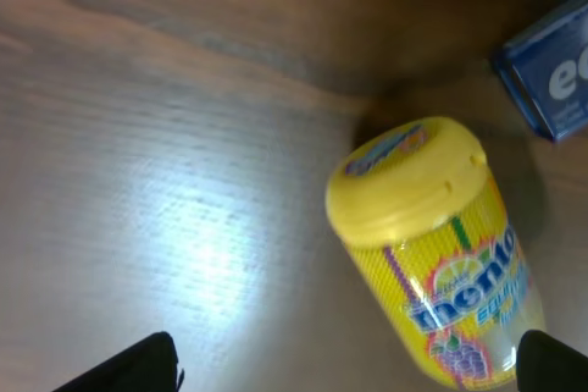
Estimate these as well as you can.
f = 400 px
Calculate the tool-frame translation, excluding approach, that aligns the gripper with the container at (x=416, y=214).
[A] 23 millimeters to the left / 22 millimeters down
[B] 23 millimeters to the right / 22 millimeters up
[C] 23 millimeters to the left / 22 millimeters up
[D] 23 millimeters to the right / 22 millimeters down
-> B
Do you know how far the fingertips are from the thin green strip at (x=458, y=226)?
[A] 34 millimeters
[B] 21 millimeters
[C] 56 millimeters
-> C
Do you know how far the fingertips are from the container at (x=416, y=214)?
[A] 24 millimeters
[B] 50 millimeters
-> B
